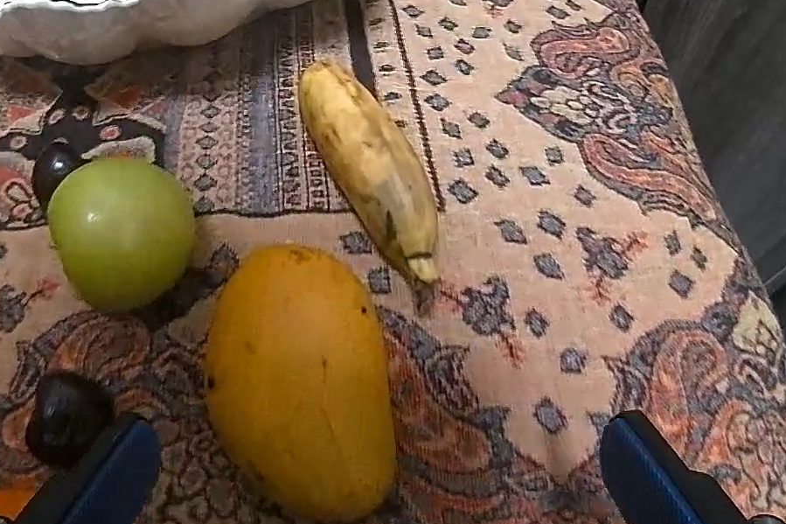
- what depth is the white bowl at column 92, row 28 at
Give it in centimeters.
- 16.4cm.
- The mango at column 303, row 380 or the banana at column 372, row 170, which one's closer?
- The mango.
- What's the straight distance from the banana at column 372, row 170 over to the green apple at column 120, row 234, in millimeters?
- 77mm.
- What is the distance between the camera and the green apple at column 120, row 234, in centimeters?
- 13.9cm.
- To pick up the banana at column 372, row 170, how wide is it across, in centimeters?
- 2.8cm.
